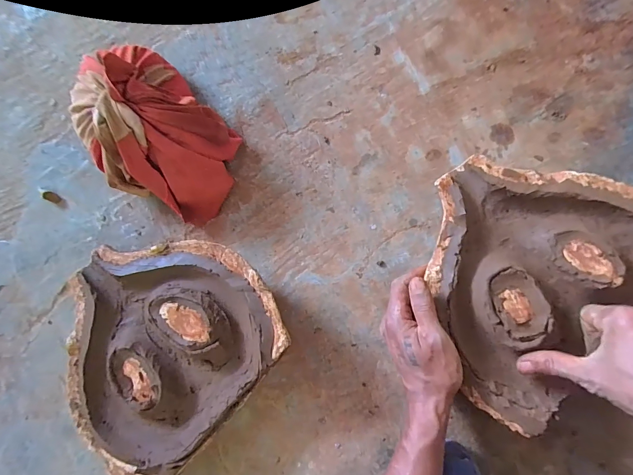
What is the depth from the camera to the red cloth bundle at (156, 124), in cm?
43.7
